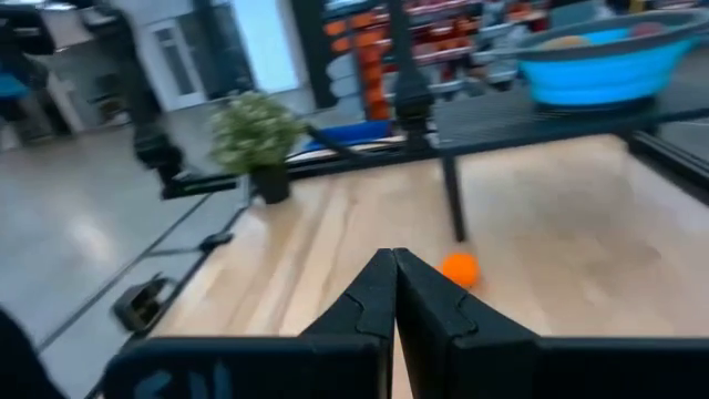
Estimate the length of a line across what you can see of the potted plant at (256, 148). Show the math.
Physical span: about 14.9 cm
Edge pixels: (237, 173), (287, 111)
Apparent span = sqrt((287 - 237)^2 + (173 - 111)^2) = 80 px
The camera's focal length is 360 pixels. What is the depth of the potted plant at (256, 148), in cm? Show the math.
Depth = focal length * physical span / apparent span = 360 * 14.9 / 80 = 67.0 cm
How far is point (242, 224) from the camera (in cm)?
68.1
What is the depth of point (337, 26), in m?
2.679
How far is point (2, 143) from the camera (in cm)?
468.2
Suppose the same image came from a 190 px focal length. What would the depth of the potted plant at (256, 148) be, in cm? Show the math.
Depth = focal length * physical span / apparent span = 190 * 14.9 / 80 = 35.4 cm
